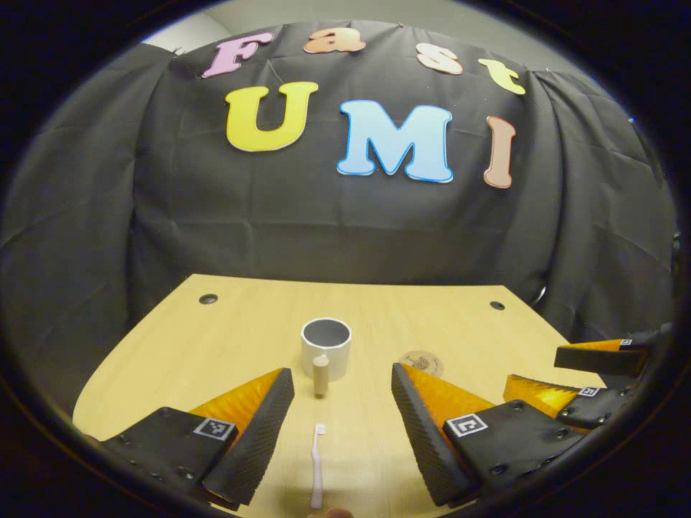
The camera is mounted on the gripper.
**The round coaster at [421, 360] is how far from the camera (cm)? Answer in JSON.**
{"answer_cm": 43.8}

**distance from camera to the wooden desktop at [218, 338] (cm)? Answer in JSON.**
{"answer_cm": 45.1}

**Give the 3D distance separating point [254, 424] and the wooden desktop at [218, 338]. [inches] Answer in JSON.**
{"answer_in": 18.9}

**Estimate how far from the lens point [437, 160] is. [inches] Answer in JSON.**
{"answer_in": 26.4}

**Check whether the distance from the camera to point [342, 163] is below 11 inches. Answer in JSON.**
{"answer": false}

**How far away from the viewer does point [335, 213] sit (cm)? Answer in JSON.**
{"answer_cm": 72.3}

